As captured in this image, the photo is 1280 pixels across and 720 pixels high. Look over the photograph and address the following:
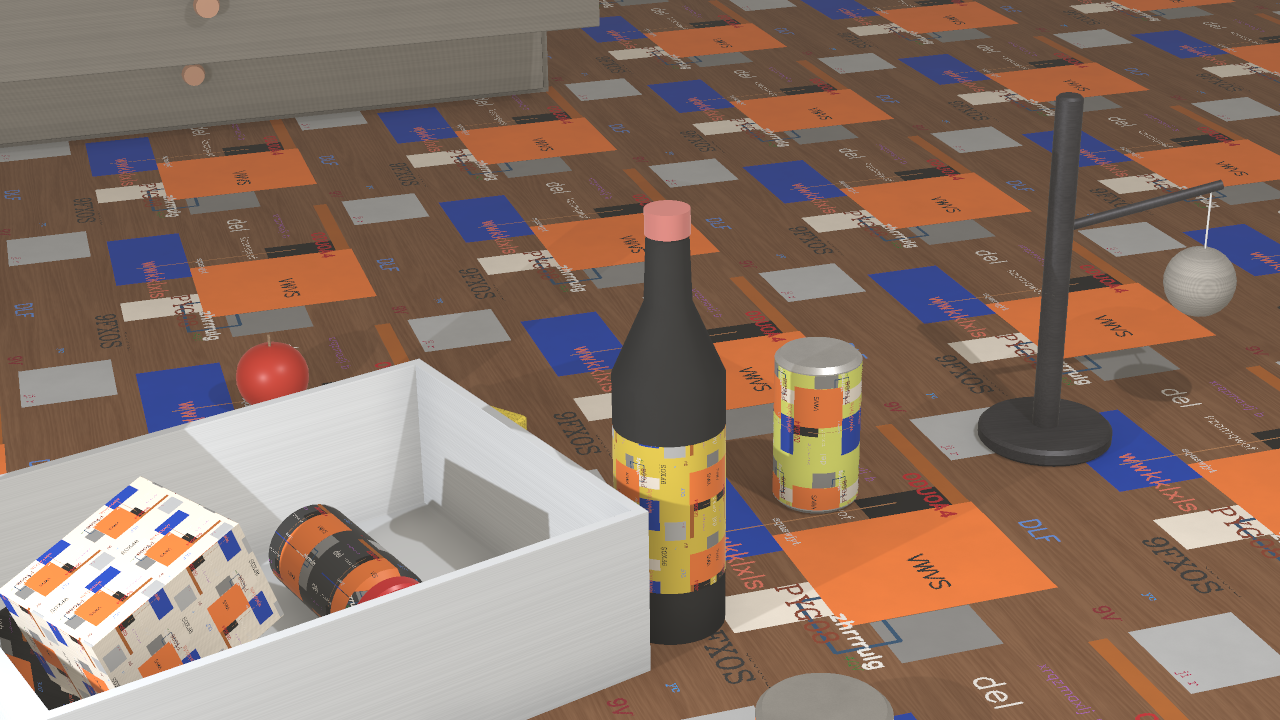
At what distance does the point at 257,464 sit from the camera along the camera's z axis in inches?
57.03

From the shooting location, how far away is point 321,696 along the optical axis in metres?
1.181

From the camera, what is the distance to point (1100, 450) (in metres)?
1.602

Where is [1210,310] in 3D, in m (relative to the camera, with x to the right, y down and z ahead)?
(0.453, -0.039, 1.589)

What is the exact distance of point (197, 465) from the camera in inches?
55.91

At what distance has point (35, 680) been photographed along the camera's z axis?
4.174ft

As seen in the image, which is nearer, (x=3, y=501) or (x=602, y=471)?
(x=3, y=501)

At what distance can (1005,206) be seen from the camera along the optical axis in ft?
7.060

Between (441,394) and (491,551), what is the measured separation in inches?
4.77

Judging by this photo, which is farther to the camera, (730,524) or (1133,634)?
(730,524)

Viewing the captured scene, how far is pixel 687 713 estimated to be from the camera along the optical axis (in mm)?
1286

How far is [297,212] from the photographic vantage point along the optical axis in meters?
2.165

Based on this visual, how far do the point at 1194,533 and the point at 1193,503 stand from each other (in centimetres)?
4.8

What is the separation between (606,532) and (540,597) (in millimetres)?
59

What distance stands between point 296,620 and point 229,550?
0.765ft

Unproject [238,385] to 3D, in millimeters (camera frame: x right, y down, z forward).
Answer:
(-339, 22, 1692)

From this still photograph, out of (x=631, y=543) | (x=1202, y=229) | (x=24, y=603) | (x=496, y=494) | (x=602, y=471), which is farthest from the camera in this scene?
(x=1202, y=229)
